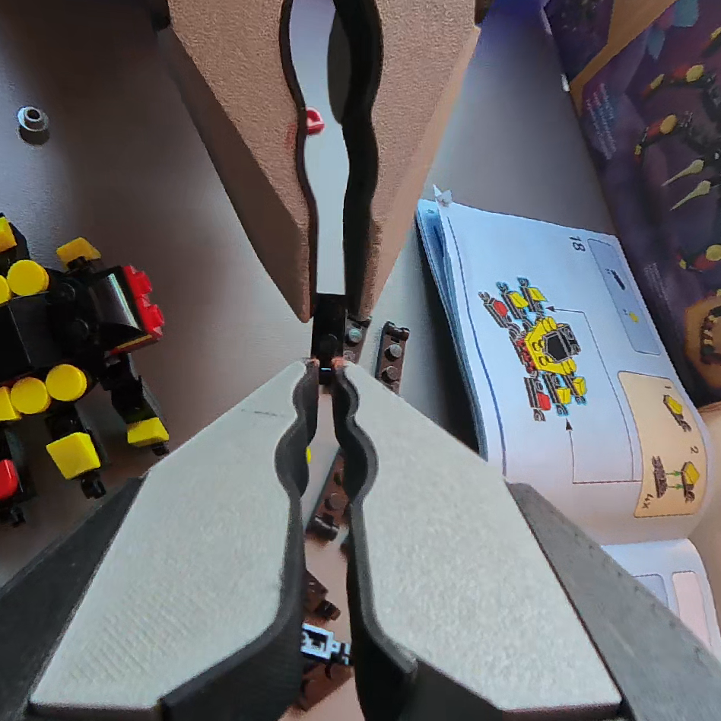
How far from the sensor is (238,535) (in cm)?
8.3

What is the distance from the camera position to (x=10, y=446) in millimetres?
134

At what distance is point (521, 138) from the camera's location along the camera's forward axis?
274 mm

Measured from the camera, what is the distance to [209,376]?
0.17 m

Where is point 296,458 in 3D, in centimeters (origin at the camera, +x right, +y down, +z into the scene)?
(-1.2, 1.9, 11.1)

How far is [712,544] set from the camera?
0.791ft

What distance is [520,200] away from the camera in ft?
0.85

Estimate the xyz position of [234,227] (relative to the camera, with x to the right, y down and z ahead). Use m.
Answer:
(-0.040, -0.040, 0.196)

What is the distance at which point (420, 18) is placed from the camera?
12.9cm

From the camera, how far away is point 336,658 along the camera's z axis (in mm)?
154

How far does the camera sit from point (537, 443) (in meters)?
0.19

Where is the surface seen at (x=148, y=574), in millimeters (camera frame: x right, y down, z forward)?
(-28, 28, 75)
